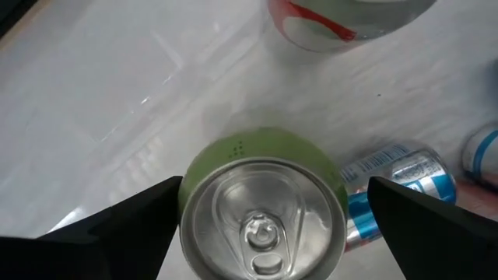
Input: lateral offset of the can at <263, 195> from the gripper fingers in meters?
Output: left 0.006 meters
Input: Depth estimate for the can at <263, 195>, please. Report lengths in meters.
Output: roughly 0.082 meters
